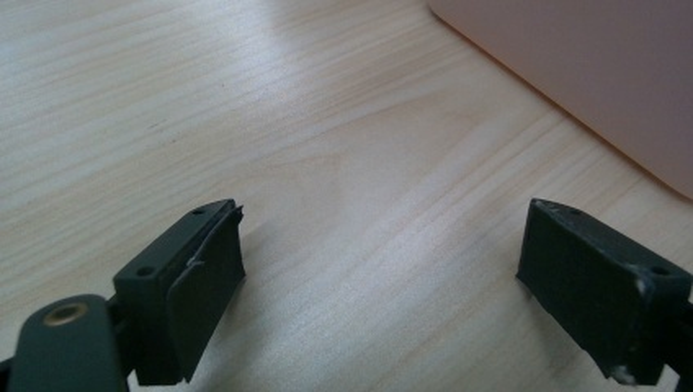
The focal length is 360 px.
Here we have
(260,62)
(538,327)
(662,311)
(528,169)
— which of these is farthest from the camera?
(260,62)

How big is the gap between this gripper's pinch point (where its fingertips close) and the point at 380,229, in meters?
0.005

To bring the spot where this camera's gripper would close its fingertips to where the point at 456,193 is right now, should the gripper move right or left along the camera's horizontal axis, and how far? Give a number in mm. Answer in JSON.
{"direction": "right", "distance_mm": 26}

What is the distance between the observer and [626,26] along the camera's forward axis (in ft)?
0.325

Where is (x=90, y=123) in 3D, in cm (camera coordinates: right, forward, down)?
(-9.4, 12.9, -2.7)

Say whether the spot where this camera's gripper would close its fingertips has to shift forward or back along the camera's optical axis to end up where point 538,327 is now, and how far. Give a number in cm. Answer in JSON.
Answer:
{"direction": "back", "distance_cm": 1.7}

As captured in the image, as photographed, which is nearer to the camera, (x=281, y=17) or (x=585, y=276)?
(x=585, y=276)

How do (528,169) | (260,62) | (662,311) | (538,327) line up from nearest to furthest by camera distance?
1. (662,311)
2. (538,327)
3. (528,169)
4. (260,62)

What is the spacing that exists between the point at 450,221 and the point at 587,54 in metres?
0.069

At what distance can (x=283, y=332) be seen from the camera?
95 millimetres

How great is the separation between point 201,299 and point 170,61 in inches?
4.49

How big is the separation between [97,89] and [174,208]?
0.067 metres

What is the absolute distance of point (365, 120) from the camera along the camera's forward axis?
0.130 metres

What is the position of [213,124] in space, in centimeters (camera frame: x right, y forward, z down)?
(-4.9, 12.9, -2.6)

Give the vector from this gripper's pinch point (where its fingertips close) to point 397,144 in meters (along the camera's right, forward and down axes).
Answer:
(0.008, 0.012, -0.026)

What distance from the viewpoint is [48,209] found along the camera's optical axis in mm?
112

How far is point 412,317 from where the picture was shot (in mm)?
97

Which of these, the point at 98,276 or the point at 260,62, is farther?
the point at 260,62

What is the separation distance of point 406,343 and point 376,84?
9.5 centimetres

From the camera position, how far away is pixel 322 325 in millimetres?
96

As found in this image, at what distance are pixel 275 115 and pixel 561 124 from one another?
4.16 inches

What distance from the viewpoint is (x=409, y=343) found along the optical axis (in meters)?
0.094

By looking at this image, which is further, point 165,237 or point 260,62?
point 260,62

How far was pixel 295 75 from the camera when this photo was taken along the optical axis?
5.55 inches

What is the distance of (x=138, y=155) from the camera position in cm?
12.2

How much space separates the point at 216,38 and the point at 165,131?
51 millimetres

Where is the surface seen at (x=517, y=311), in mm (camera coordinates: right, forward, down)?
(47, 98, 32)
